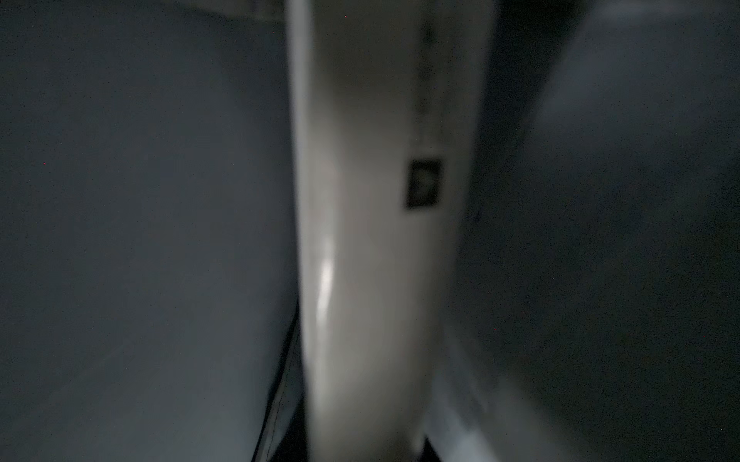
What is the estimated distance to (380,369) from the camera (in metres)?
0.063

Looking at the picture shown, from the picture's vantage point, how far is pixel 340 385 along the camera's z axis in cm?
6.3

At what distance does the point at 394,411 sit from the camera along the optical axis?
0.212ft

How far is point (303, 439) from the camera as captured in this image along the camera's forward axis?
0.205 feet

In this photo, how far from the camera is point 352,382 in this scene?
0.205 feet
